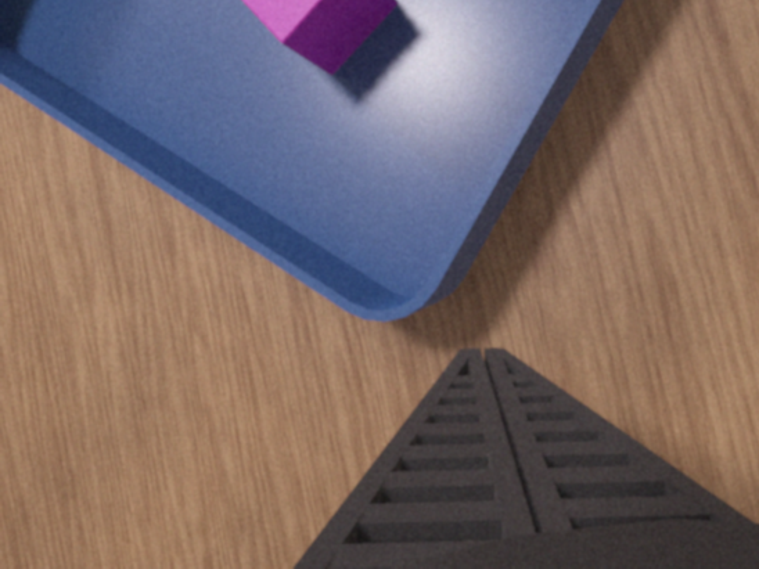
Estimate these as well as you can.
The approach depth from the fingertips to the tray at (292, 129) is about 138 mm.
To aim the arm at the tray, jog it 70 mm to the left and 53 mm up.
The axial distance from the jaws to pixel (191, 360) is 133 mm.
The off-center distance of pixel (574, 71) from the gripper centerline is 40 mm to the right.
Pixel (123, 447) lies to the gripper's left.
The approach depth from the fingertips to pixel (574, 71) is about 94 mm.
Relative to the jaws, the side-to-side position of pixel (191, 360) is 121 mm to the left.
